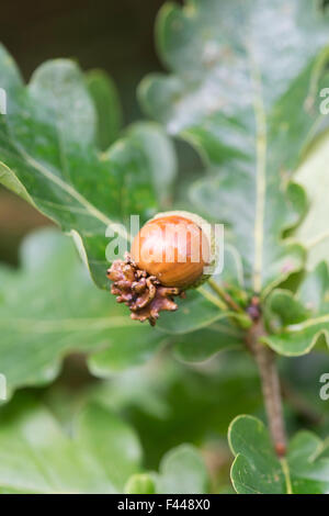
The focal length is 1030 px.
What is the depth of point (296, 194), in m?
0.264
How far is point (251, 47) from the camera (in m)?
0.293
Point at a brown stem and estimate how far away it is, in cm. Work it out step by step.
Position in the image: (269, 384)
Edge pixels: (256, 321), (283, 455)
Size in the image = √((283 - 256)² + (455 - 321)²) = 137 px
True size ≈ 3.3 cm
Depth = focal length × true size / size in the image = 1030 × 3.3 / 137 = 24.8 cm
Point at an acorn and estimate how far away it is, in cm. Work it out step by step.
Position in the image: (162, 264)
Edge pixels: (127, 305), (200, 217)
Size in the image = √((200 - 127)² + (305 - 217)²) = 114 px
True size ≈ 2.4 cm
Depth = focal length × true size / size in the image = 1030 × 2.4 / 114 = 21.7 cm
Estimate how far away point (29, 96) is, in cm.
25.3
